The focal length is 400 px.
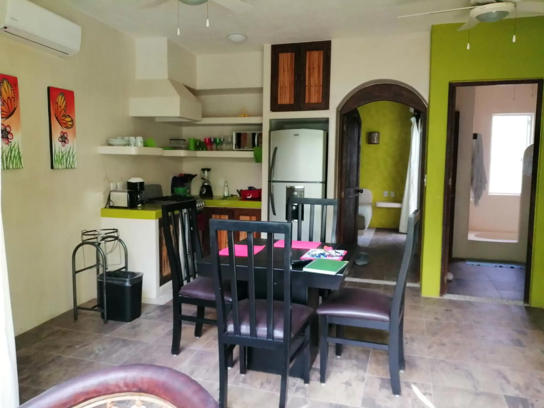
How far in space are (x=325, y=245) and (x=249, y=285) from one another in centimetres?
100

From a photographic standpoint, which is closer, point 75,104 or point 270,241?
point 270,241

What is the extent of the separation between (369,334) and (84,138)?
2948 mm

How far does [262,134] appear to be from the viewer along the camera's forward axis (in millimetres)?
4785

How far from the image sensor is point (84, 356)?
2.66 meters

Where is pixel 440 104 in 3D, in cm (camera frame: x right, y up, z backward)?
(160, 95, -379)

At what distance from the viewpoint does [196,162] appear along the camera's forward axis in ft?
17.7

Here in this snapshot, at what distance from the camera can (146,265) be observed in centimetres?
376

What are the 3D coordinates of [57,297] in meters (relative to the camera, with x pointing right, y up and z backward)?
(-1.79, -0.78, -3.33)

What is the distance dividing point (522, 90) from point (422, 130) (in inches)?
143

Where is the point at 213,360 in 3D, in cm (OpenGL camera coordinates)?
(-38, -103, -262)

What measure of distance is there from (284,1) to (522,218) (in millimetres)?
4041

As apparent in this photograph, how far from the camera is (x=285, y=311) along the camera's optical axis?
1.96 metres

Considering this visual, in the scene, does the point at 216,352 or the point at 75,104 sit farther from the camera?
the point at 75,104

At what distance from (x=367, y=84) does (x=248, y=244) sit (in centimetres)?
296

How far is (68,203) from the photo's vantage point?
3.43m

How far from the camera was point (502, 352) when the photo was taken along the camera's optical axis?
9.03ft

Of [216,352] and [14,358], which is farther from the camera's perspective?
[216,352]

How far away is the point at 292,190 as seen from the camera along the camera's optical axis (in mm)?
4336

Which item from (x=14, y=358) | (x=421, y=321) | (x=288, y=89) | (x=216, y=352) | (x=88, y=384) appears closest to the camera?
(x=88, y=384)

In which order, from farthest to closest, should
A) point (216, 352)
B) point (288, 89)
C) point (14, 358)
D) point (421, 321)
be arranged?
point (288, 89) > point (421, 321) > point (216, 352) > point (14, 358)

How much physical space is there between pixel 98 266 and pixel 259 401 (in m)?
1.87

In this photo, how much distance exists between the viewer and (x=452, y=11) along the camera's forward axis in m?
3.17
